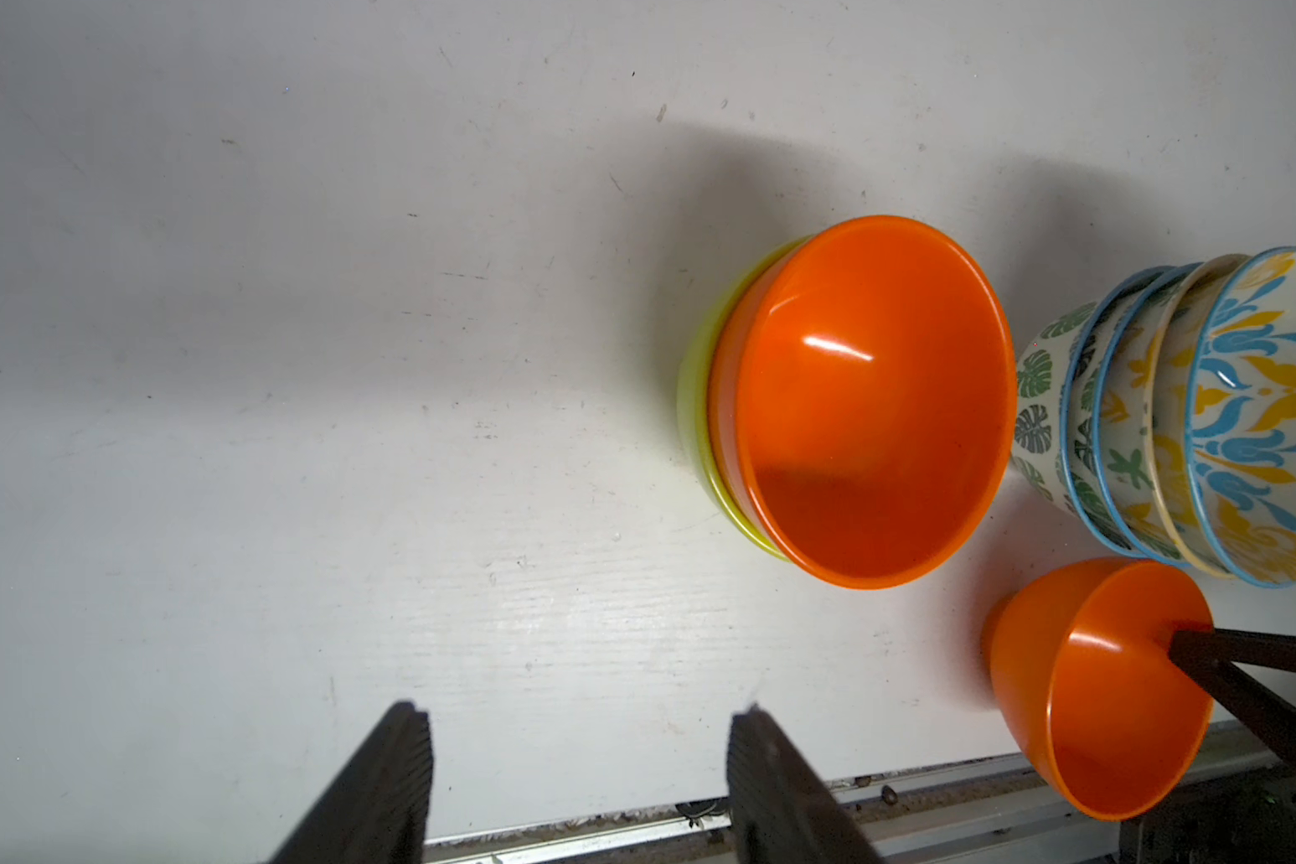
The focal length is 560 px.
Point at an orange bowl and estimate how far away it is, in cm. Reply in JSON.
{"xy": [859, 386], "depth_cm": 22.6}
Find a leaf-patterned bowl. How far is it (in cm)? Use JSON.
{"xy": [1117, 306], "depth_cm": 23.9}
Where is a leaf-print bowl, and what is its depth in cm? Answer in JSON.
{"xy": [1123, 463], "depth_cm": 22.4}
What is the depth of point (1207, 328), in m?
0.201
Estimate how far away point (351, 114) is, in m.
0.205
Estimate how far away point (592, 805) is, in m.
0.246
